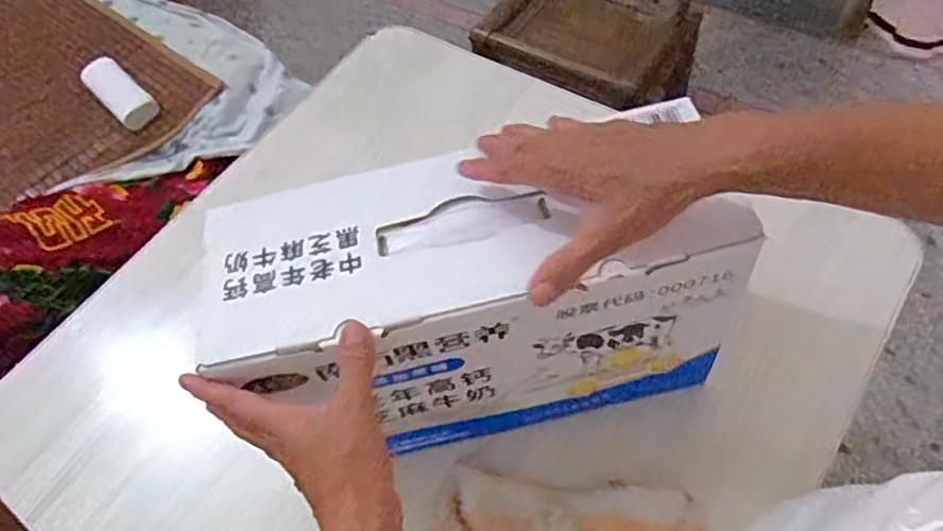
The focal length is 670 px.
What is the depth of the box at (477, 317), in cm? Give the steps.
Endpoints: (196, 358), (765, 233)
True size ≈ 43.1 cm
Size in the image = sqrt((765 - 196)^2 + (358 - 233)^2) = 583 px
Distance = focal length * true size / size in the image = 670 * 43.1 / 583 = 49.5 cm
